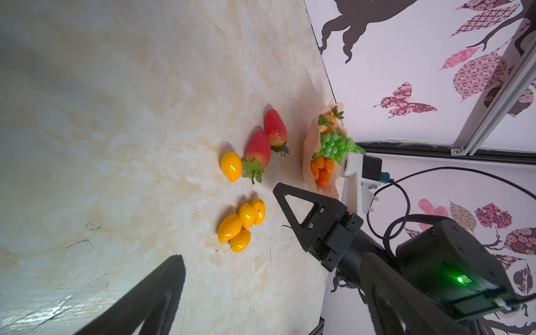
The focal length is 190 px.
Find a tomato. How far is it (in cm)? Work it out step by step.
Pixel: (229, 229)
Edges: (218, 236), (241, 219)
Size in the image = sqrt((241 - 218)^2 + (236 - 219)^2) = 29 px
Actual size: about 3.6 cm
Distance = focal length * actual size / size in the image = 190 * 3.6 / 29 = 23.6 cm
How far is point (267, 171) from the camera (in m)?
0.336
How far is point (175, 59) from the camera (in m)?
0.184
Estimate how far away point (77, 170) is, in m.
0.134
